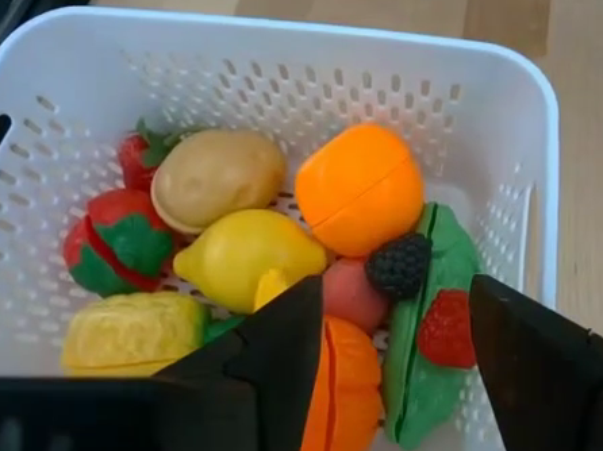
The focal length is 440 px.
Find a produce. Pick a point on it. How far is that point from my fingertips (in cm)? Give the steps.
Where the fingertips would meet: at (400, 295), depth ≈ 11.0 cm
Produce: at (261, 254), depth ≈ 16.4 cm
Forward = object depth - fingertip depth = 16.4 - 11.0 = 5.4 cm
Right of the fingertips ≈ -4.7 cm
Down from the fingertips ≈ -0.6 cm
Distance = √(forward² + right² + down²) = √(5.4² + (-4.7)² + (-0.6)²) = 7.2 cm
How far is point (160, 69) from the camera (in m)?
0.179
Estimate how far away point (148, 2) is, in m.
0.274
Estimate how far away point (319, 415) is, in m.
0.131
